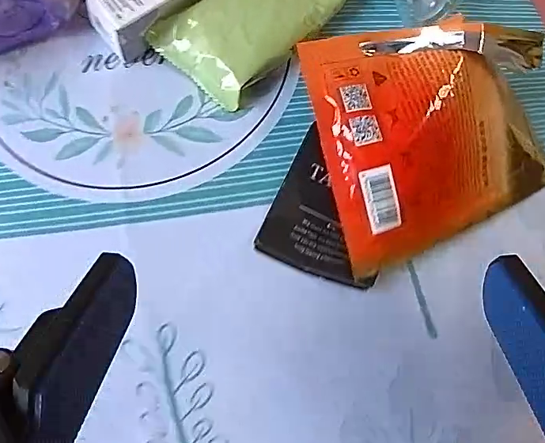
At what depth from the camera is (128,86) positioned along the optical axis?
245 mm

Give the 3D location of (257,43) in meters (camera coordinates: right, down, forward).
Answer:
(-0.009, -0.093, 0.243)

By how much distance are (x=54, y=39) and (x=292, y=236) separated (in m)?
0.171

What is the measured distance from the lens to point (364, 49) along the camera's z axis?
0.745 feet

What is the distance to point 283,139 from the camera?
0.825ft

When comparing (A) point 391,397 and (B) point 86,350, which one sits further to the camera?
(A) point 391,397

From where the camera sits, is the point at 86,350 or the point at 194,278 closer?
the point at 86,350

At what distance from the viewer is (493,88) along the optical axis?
23.3 centimetres

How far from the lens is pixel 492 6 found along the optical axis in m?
0.312

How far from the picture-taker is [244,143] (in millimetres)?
247

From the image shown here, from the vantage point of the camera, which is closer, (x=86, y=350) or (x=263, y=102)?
(x=86, y=350)

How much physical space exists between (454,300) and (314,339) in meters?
0.077

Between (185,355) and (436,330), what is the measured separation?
12.3 centimetres

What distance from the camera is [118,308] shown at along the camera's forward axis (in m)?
0.108

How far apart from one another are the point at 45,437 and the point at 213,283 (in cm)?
15.2

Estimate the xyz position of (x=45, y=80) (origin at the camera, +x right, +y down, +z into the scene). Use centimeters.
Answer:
(-12.5, -7.1, 23.6)

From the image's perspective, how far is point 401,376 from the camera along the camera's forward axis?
0.225 metres

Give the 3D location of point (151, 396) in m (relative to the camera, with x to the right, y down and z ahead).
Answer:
(-0.054, 0.080, 0.206)

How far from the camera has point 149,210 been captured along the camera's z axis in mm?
229

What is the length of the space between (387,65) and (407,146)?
0.137ft

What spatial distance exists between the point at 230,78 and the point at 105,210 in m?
0.091
